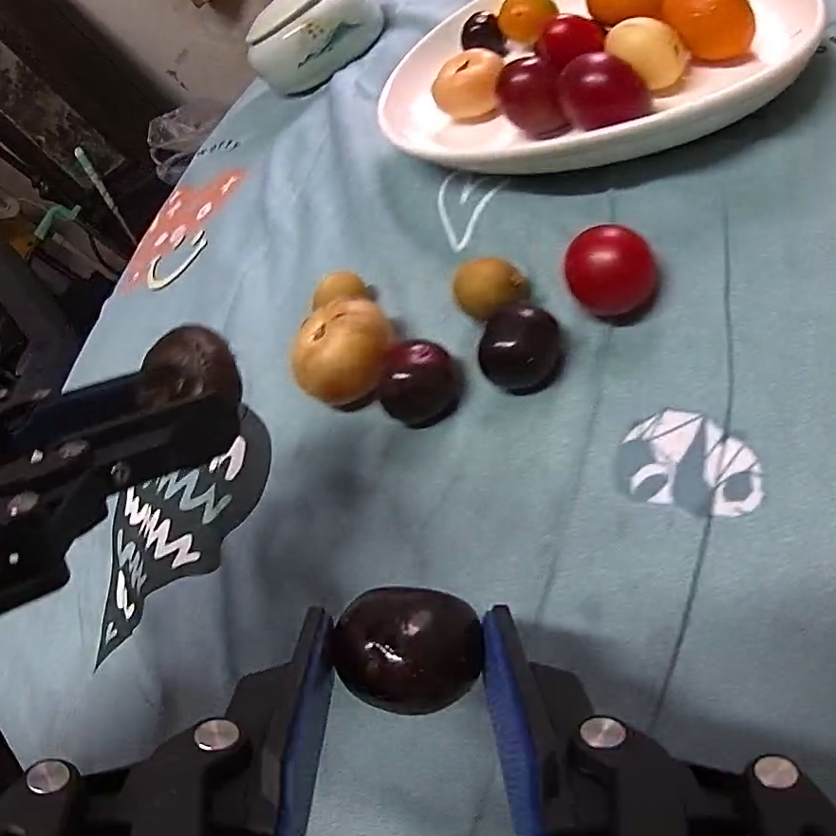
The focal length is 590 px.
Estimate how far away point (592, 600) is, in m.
0.154
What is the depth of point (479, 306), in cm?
20.3
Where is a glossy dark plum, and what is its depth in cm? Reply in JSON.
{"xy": [406, 651], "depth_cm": 11.1}
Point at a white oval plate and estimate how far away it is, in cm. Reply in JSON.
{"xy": [712, 99], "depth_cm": 15.3}
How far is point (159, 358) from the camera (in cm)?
16.3
